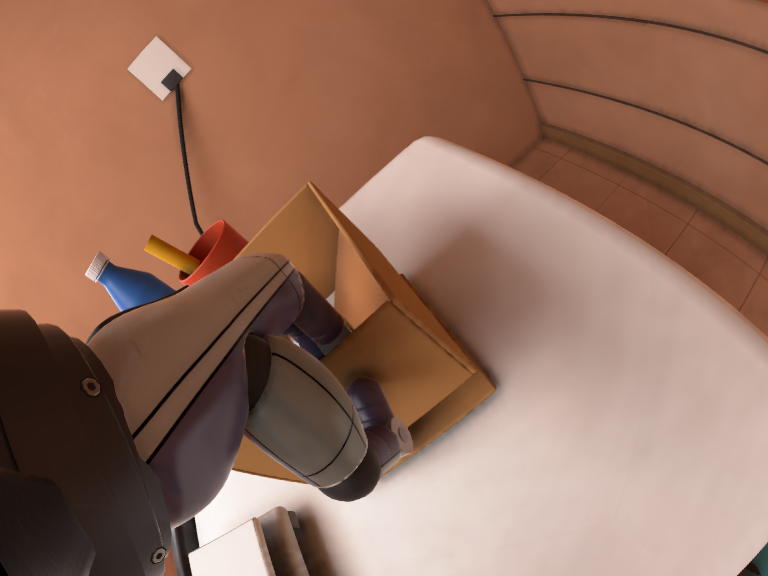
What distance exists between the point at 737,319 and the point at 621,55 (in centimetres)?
111.3

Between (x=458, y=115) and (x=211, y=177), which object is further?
(x=458, y=115)

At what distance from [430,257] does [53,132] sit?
1299mm

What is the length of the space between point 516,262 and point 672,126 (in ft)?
3.674

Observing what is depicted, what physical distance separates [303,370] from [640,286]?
229mm

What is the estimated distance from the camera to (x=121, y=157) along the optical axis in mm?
848

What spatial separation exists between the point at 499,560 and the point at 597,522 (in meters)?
0.064

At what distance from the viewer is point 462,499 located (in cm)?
19.2

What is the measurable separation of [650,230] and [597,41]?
2.278ft

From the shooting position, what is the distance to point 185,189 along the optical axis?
1020 millimetres

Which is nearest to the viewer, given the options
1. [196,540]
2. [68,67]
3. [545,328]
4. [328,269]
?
[545,328]

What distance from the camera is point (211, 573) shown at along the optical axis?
0.202m

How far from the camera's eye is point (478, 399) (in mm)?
217

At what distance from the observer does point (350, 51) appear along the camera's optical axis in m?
0.977

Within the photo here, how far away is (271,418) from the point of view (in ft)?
0.245

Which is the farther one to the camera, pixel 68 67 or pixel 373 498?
pixel 68 67

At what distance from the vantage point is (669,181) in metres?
0.923

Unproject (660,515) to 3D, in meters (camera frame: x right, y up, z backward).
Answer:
(0.156, -0.129, -0.116)

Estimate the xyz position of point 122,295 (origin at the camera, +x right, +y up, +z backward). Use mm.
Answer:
(-341, -10, -353)

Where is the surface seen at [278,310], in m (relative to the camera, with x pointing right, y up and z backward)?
(-0.032, -0.007, -0.101)

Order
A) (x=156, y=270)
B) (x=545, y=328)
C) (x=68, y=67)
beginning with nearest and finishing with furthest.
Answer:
(x=545, y=328) < (x=68, y=67) < (x=156, y=270)

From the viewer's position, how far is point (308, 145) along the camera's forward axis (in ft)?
3.693

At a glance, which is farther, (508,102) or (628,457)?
(508,102)
